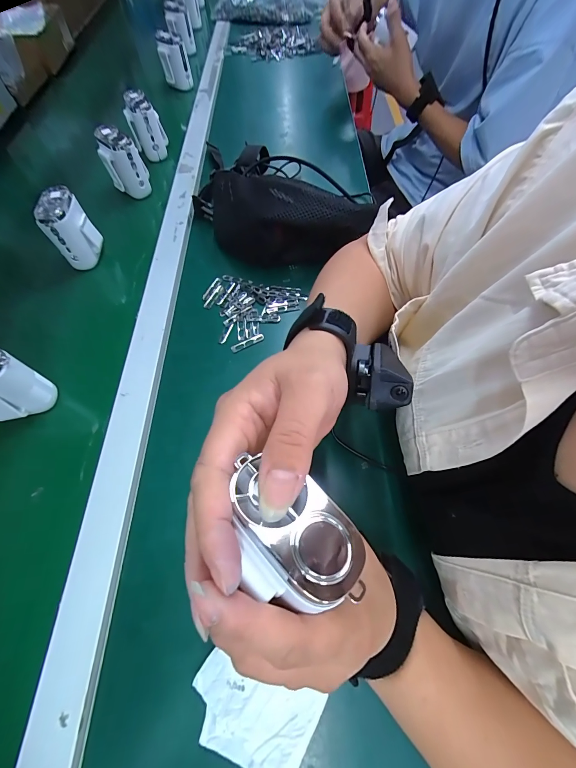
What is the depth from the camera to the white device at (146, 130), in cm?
55.5
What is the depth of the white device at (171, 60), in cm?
70.7
